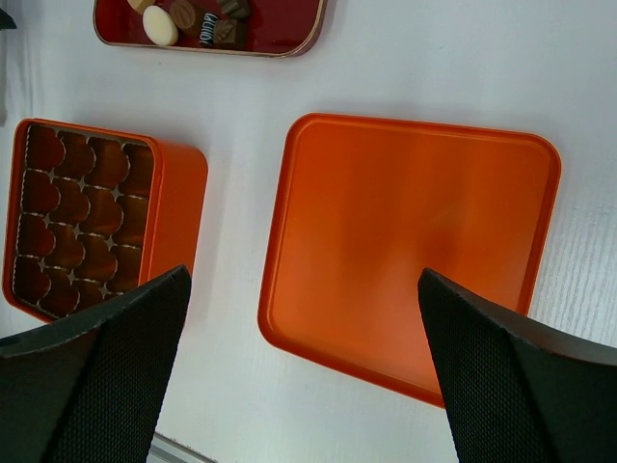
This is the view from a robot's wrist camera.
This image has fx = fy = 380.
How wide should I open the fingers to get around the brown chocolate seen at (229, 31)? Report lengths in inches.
About 1.0 in across.
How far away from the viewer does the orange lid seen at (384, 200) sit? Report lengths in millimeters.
I'd estimate 272 mm.
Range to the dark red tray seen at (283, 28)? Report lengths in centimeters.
Close to 29.6 cm.
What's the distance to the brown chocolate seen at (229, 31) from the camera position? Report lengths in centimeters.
I'd say 30.0 cm.
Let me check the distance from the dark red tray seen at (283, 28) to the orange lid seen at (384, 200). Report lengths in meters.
Around 0.158 m, point to point.
